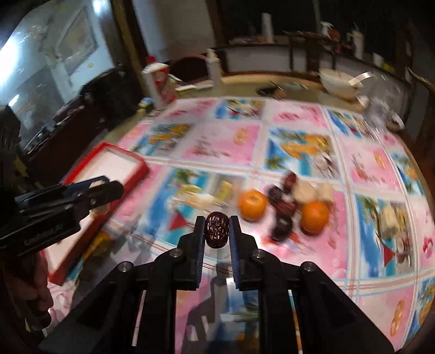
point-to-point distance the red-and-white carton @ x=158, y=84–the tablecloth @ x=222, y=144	30 cm
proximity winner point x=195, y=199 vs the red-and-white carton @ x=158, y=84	point x=195, y=199
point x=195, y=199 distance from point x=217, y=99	36 cm
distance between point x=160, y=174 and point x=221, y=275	19 cm
